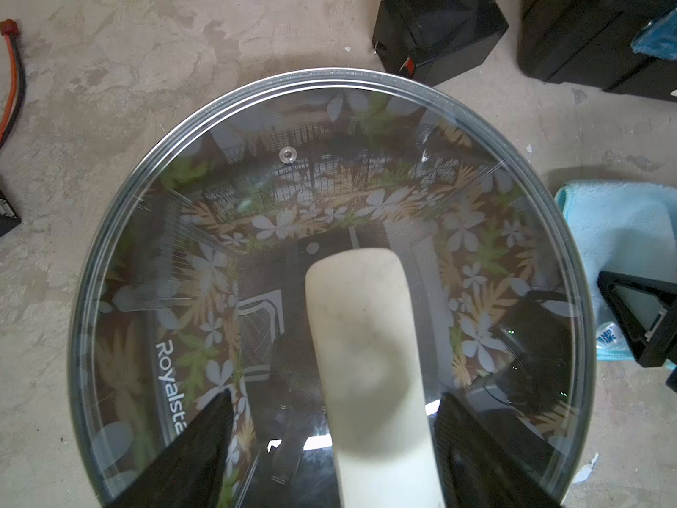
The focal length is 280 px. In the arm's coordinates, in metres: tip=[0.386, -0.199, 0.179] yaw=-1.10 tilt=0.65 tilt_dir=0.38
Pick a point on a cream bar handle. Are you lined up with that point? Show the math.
Cream bar handle: pixel (369, 334)
Spot straight below the gripper: (335, 398)
Offset right in the picture: about 0.014 m
Offset up in the picture: about 0.022 m
Picture right, in the arm's axes = (cos(yaw), sin(yaw)) = (cos(-1.10), sin(-1.10)) = (0.454, -0.891)
Picture up, in the arm's axes = (-sin(yaw), cos(yaw)) = (0.891, 0.454)
Move = offset right * picture right + offset up * picture up = 0.014 * (0.454, -0.891) + 0.022 * (0.891, 0.454) = (0.026, -0.002) m
Target = tip + move = (0.386, -0.199) + (0.026, -0.002) = (0.412, -0.201) m
Length of the move = sqrt(0.026^2 + (-0.002)^2) = 0.026 m
Lined up (within 0.02 m)? 0.026 >= 0.02, so no
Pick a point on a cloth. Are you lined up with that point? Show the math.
Cloth: pixel (637, 237)
Spot straight below the gripper: (335, 398)
Offset right in the picture: about 0.303 m
Offset up in the picture: about 0.091 m
Picture right, in the arm's axes = (cos(yaw), sin(yaw)) = (cos(-1.10), sin(-1.10)) = (0.454, -0.891)
Picture up, in the arm's axes = (-sin(yaw), cos(yaw)) = (0.891, 0.454)
Move = offset right * picture right + offset up * picture up = 0.303 * (0.454, -0.891) + 0.091 * (0.891, 0.454) = (0.219, -0.229) m
Target = tip + move = (0.386, -0.199) + (0.219, -0.229) = (0.605, -0.428) m
Length of the move = sqrt(0.219^2 + (-0.229)^2) = 0.317 m
Lined up (within 0.02 m)? 0.317 >= 0.02, so no
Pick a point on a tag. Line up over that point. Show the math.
Tag: pixel (606, 340)
Spot straight below the gripper: (335, 398)
Offset right in the picture: about 0.260 m
Offset up in the picture: about 0.001 m
Picture right, in the arm's axes = (cos(yaw), sin(yaw)) = (cos(-1.10), sin(-1.10)) = (0.454, -0.891)
Picture up, in the arm's axes = (-sin(yaw), cos(yaw)) = (0.891, 0.454)
Move = offset right * picture right + offset up * picture up = 0.260 * (0.454, -0.891) + 0.001 * (0.891, 0.454) = (0.119, -0.231) m
Target = tip + move = (0.386, -0.199) + (0.119, -0.231) = (0.505, -0.430) m
Length of the move = sqrt(0.119^2 + (-0.231)^2) = 0.260 m
Lined up already (within 0.02 m)? 0.260 >= 0.02, so no
